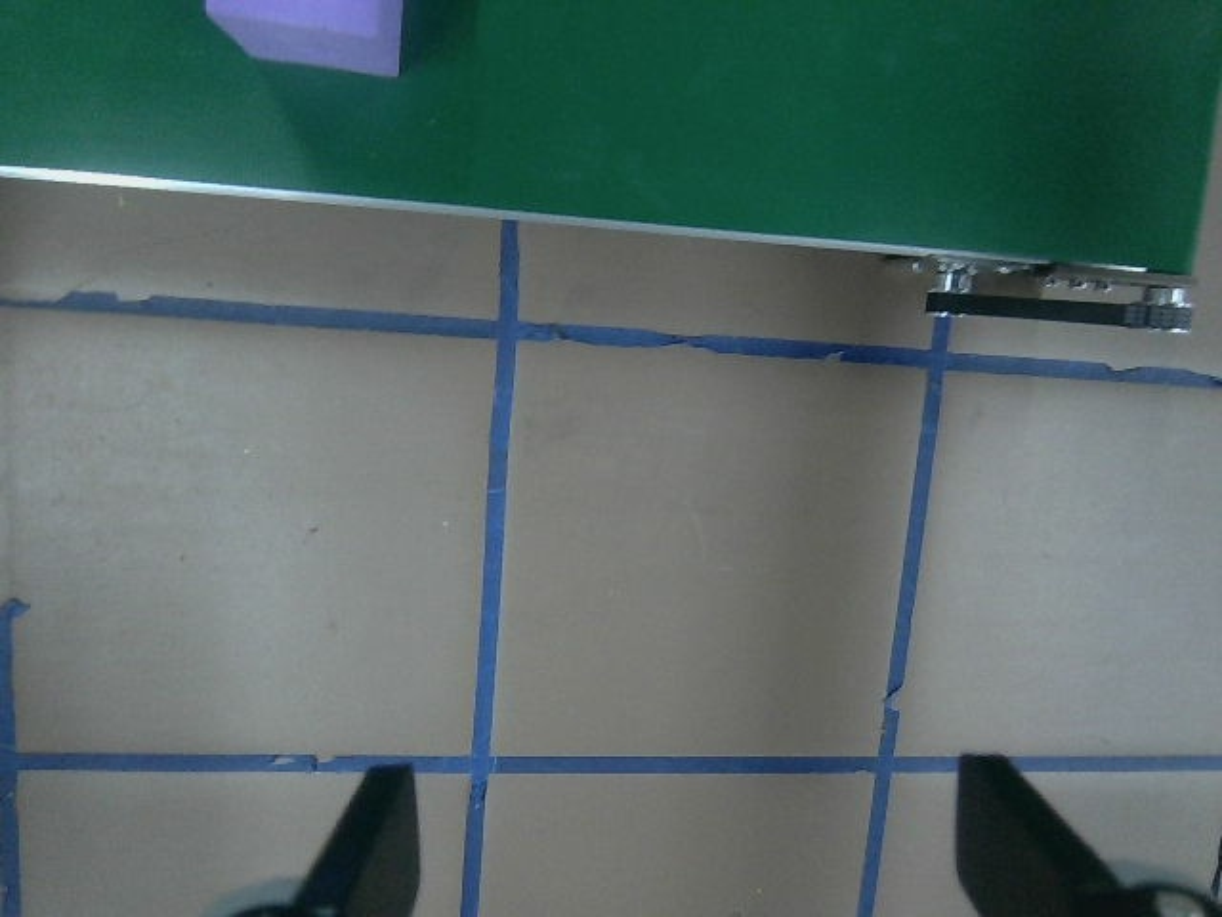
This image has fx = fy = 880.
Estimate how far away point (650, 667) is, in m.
0.499
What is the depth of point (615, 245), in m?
0.460
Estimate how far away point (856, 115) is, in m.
0.397
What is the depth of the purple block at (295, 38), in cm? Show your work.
Real span ≈ 6.6 cm
Opposite edges: (233, 38), (400, 38)
Span in the image = 400 − 233 = 167 px
Depth = focal length × real span / span in the image = 880 × 6.6 / 167 = 34.8 cm
